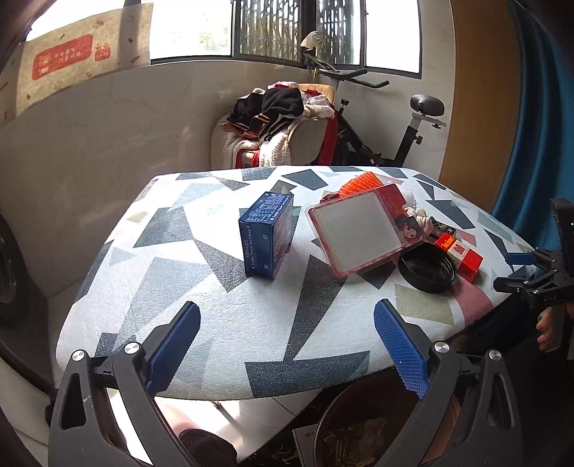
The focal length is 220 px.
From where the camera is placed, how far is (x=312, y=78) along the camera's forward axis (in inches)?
57.43

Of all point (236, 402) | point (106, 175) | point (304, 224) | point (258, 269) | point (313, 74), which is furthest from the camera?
point (313, 74)

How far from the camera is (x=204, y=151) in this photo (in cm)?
117.6

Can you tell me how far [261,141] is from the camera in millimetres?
1017

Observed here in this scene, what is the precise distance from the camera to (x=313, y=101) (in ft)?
3.089

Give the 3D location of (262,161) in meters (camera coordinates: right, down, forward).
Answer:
(-0.102, -0.347, 0.940)

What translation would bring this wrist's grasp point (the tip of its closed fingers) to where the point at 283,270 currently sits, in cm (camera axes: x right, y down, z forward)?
(-0.2, 0.5, 15.1)

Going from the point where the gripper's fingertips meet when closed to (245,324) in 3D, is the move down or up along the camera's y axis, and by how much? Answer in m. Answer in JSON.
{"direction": "down", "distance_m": 0.053}

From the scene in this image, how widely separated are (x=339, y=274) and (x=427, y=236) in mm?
193

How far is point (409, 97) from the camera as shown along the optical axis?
41.21 inches

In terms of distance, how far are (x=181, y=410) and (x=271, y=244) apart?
62.8 centimetres

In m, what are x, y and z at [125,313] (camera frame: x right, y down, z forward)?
(-0.194, 0.090, 0.206)

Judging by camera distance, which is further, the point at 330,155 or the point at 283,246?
the point at 330,155

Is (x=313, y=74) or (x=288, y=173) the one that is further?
(x=313, y=74)

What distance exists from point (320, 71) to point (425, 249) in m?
1.169

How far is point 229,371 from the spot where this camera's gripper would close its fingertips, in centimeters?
10.7

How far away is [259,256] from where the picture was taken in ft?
0.823

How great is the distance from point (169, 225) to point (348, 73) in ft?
3.647

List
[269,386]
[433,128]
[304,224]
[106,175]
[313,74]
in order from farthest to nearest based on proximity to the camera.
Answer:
[313,74] > [433,128] > [106,175] > [304,224] > [269,386]

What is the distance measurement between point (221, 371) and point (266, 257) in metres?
0.133

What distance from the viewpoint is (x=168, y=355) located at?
0.237 ft

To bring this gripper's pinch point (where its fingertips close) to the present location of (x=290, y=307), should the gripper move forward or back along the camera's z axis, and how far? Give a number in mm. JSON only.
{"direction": "forward", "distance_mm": 104}

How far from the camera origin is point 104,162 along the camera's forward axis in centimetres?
76.8

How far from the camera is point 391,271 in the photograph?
278 mm

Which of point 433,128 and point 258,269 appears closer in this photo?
point 258,269

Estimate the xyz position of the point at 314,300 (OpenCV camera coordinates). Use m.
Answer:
(0.033, 0.069, 0.243)

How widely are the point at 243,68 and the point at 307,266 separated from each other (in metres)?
1.369
